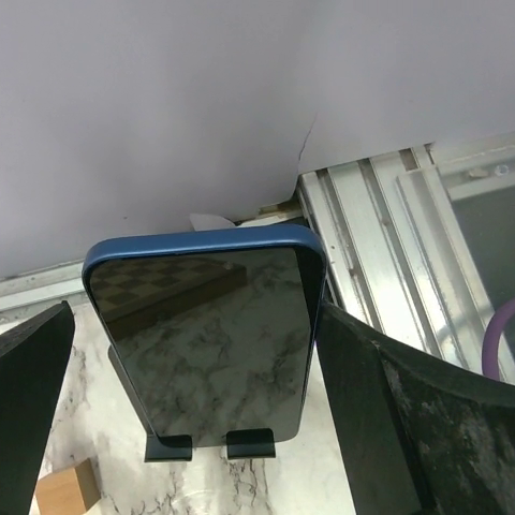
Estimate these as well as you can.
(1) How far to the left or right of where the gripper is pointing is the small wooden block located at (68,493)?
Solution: 2.8in left.
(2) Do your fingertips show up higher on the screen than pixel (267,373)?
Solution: Yes.
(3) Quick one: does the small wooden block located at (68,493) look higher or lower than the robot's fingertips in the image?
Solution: Lower.
